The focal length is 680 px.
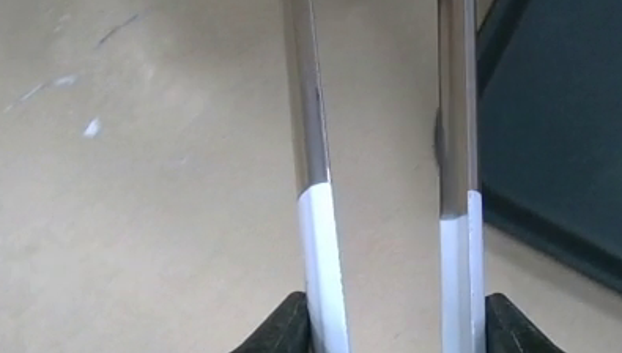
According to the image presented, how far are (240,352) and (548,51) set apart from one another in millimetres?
224

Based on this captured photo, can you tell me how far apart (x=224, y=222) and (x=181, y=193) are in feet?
0.069

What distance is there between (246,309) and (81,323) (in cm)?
6.8

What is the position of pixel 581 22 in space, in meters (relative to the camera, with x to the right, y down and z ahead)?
(0.116, -0.066, 0.284)

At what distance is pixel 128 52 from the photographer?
0.960 feet

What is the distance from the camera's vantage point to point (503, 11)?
0.273 meters

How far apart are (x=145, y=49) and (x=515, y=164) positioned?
0.523 feet

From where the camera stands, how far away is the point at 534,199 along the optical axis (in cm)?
28.1

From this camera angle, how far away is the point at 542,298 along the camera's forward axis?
283mm

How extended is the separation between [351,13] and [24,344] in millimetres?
192

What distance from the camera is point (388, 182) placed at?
0.942 feet

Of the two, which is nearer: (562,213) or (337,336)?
(337,336)

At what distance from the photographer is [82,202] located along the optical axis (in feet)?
0.959

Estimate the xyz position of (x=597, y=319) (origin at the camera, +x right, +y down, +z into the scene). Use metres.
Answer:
(0.126, 0.062, 0.282)

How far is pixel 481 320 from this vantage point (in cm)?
12.7

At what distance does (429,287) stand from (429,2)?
0.394ft

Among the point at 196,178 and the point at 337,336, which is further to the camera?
the point at 196,178

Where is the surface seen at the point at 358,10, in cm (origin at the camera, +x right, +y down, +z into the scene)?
(2.0, -6.8, 28.9)

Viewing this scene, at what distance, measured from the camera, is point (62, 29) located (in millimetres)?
294

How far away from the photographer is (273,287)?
288 mm

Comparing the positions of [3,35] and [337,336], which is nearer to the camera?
[337,336]
